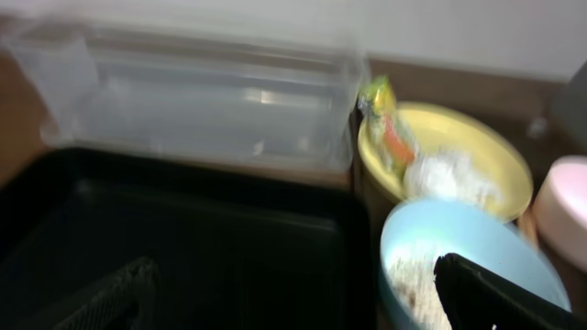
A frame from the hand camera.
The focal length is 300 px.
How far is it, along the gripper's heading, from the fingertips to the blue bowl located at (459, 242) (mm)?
134mm
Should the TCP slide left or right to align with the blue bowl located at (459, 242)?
Right
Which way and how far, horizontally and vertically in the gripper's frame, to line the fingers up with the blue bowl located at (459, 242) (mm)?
Right by 144mm, then down by 103mm
